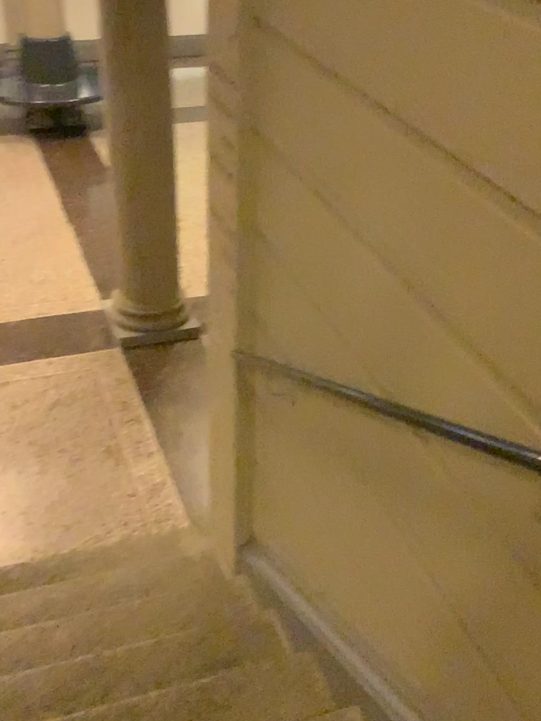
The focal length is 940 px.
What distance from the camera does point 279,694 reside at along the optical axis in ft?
9.05

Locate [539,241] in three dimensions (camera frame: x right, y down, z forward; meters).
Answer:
(0.41, -0.18, 1.43)

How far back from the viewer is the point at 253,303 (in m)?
2.83

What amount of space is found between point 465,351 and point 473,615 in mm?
534

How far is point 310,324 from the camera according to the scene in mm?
2424

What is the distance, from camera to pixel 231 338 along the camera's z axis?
3.04m

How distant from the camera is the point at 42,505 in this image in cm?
464

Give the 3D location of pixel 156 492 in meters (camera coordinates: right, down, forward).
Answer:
(-0.58, 0.67, 4.76)

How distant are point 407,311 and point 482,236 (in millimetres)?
340

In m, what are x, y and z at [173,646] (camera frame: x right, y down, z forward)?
(-0.33, 0.97, 3.17)

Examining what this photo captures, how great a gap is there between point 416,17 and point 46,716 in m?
2.21

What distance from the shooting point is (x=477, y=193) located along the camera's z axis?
1581mm

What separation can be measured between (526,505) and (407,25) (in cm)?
89

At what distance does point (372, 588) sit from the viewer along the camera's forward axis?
7.61 feet

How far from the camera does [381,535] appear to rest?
2.21 metres

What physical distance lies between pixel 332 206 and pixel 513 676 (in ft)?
3.57

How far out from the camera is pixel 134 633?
3.31m
